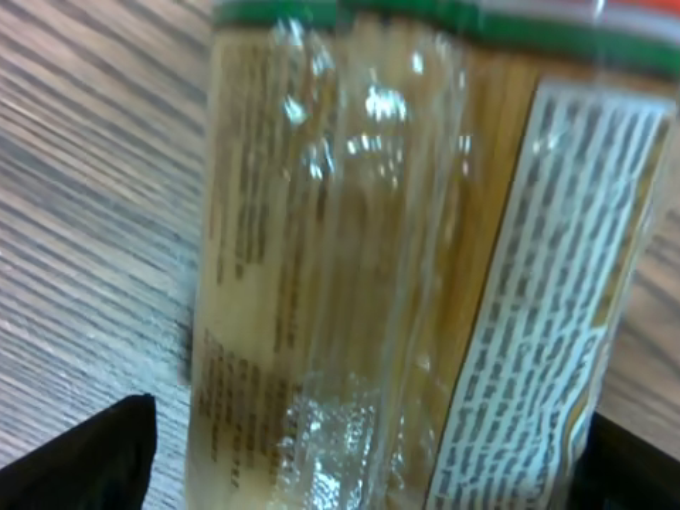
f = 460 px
Can you tell how far the surface at (37, 106) is from the camera, in inches?
Answer: 3.7 in
Find the depth of the surface at (539, 388). Answer in inches.
Answer: 2.6 in
Which is further off, the surface at (347, 394) or the surface at (179, 326)?
Answer: the surface at (179, 326)
